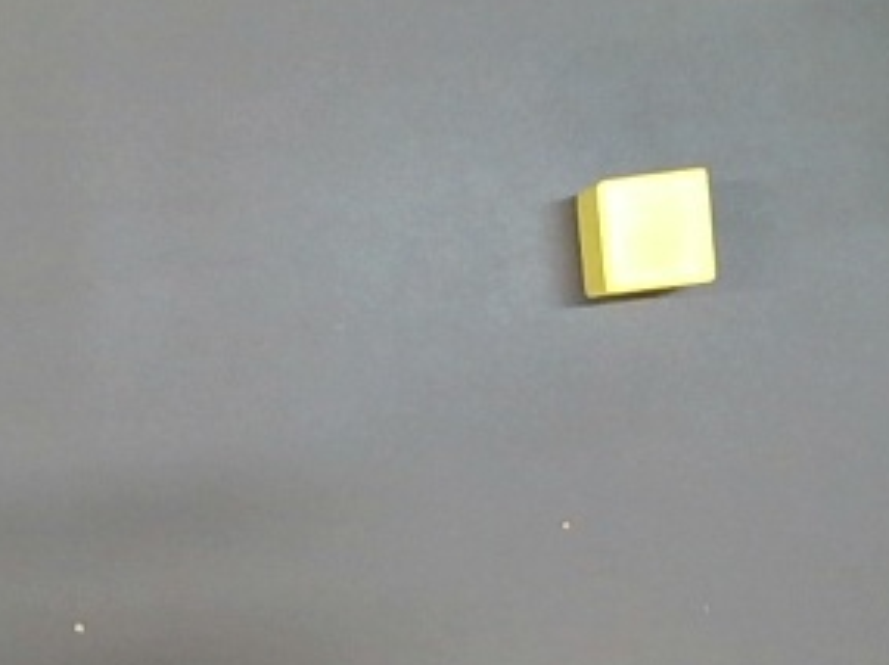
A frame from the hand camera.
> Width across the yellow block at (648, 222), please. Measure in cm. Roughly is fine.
5 centimetres
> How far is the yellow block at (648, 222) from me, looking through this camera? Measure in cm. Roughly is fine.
53 centimetres
